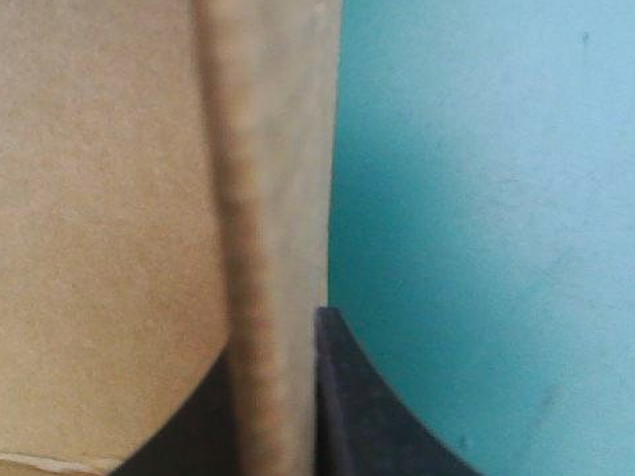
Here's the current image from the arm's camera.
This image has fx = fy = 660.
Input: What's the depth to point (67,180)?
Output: 20.4 cm.
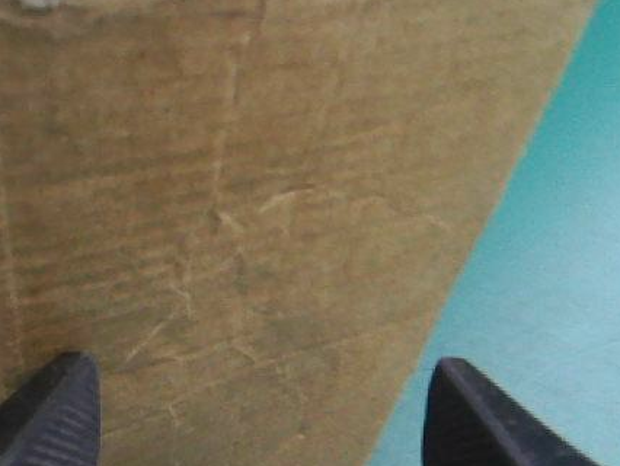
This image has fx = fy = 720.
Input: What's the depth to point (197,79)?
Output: 9.7 cm.
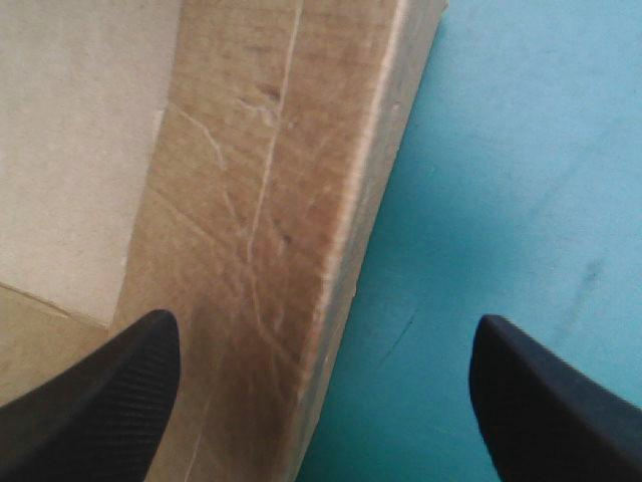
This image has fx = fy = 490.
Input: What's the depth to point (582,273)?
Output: 19.5 cm.
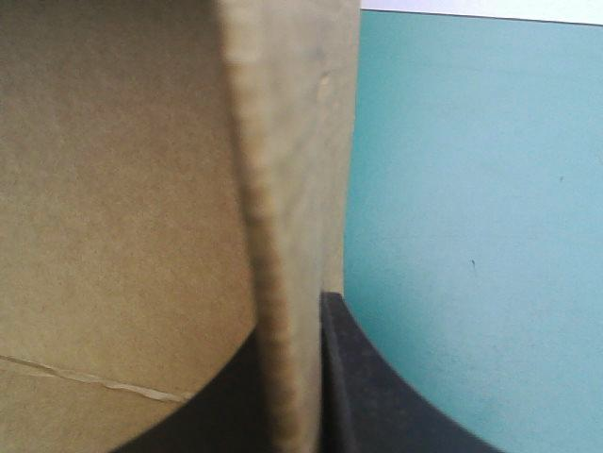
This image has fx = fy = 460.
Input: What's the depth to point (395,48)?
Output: 41.2 cm.
